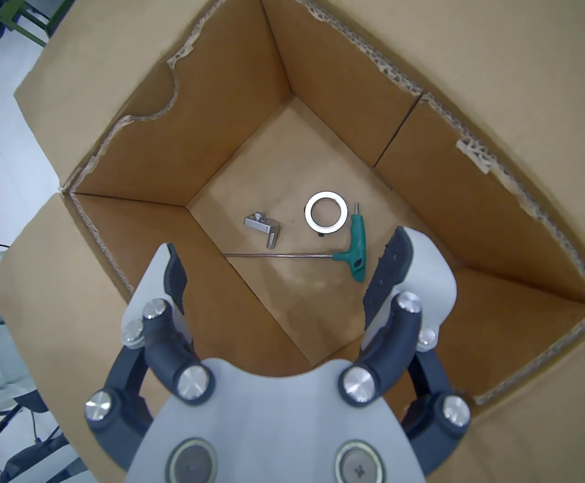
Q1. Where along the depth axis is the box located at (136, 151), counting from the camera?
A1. 7.6 in

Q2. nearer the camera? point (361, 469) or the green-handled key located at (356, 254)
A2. point (361, 469)

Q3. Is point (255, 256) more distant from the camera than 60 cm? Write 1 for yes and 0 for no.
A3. 0

